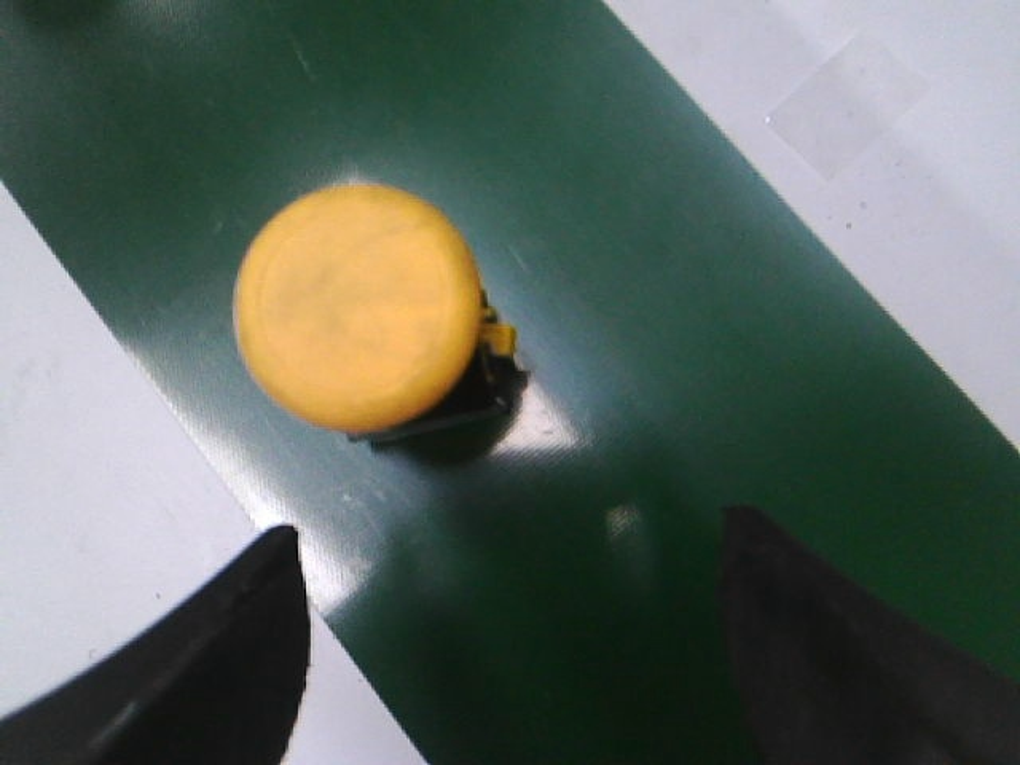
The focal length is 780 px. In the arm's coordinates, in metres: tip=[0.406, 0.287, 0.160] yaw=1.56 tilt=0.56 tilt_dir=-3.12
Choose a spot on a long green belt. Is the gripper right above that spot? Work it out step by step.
Long green belt: pixel (518, 582)
Spot straight below the gripper: (529, 559)
Error right in the picture: about -0.003 m
Error up in the picture: about -0.005 m
Picture right, in the arm's axes = (cos(yaw), sin(yaw)) = (cos(1.56), sin(1.56)) = (0.011, 1.000)
Picture up, in the arm's axes = (-sin(yaw), cos(yaw)) = (-1.000, 0.011)
Move = error right * picture right + error up * picture up = -0.003 * (0.011, 1.000) + (-0.005) * (-1.000, 0.011) = (0.005, -0.003) m
Goal = tip + move = (0.406, 0.287) + (0.005, -0.003) = (0.411, 0.284) m
Distance to move = sqrt(0.005^2 + (-0.003)^2) = 0.006 m
Lined up (within 0.02 m)? 0.006 < 0.02, so yes
